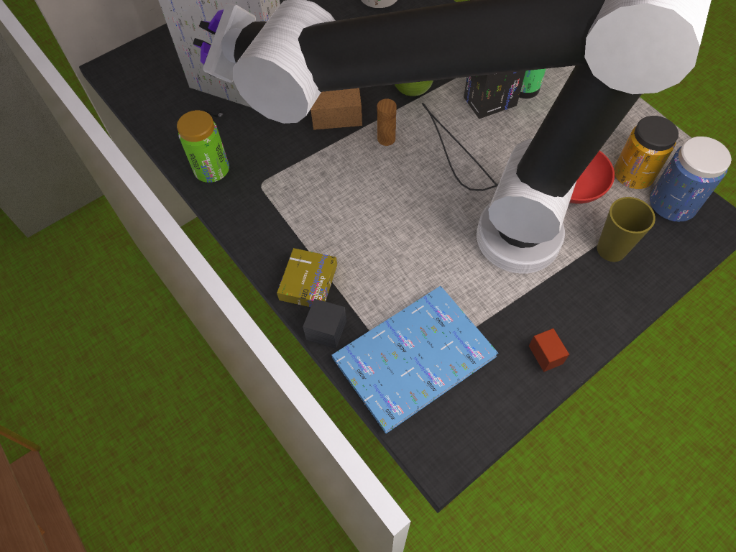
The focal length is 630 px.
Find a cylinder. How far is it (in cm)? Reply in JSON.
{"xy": [386, 122], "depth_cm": 109.2}
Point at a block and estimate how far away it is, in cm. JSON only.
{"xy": [548, 350], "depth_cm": 90.1}
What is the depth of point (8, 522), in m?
1.22
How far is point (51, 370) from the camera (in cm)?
160.3
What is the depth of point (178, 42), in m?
1.13
